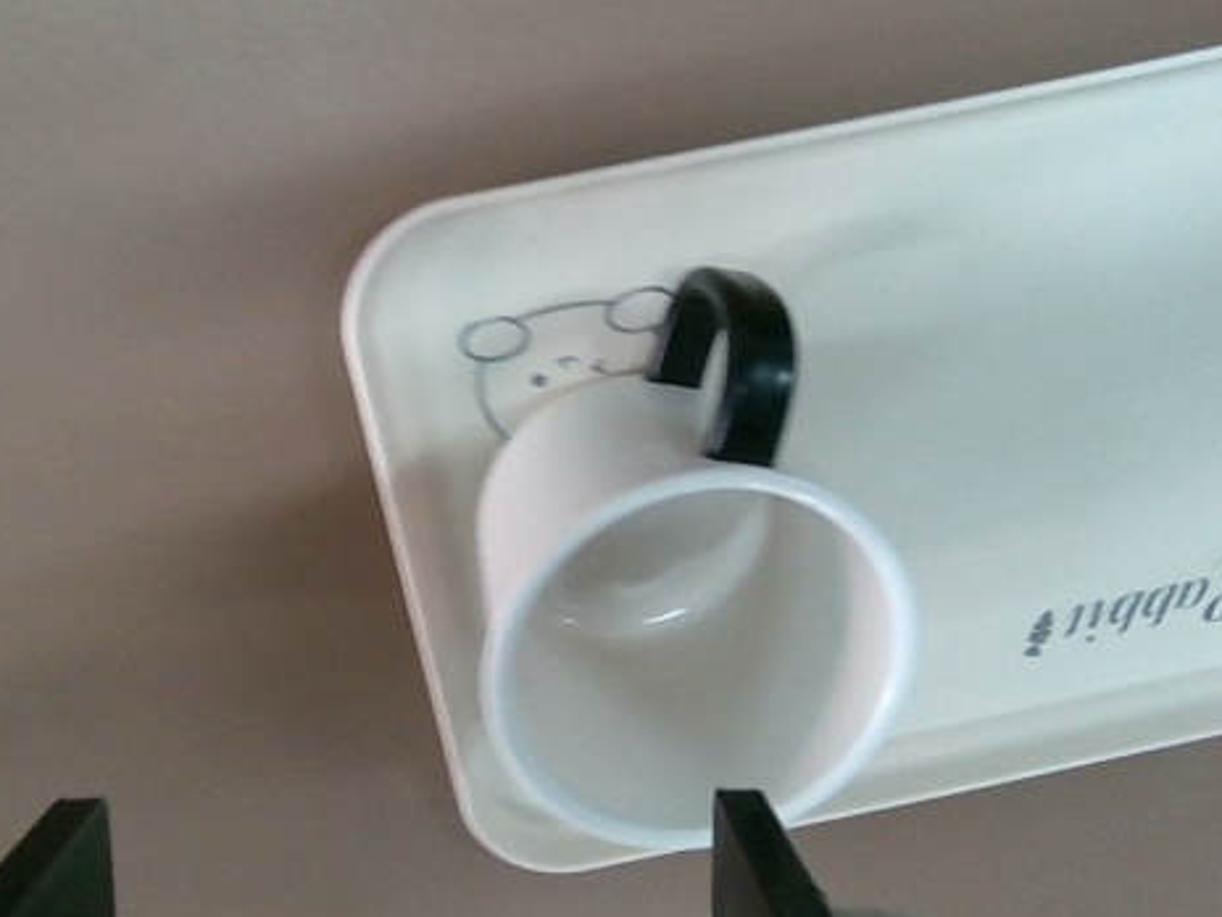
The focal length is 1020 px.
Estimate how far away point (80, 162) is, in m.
0.257
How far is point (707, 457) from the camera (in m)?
0.217
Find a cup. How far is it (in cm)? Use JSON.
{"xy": [699, 617], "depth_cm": 31.2}
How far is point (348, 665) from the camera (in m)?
0.312
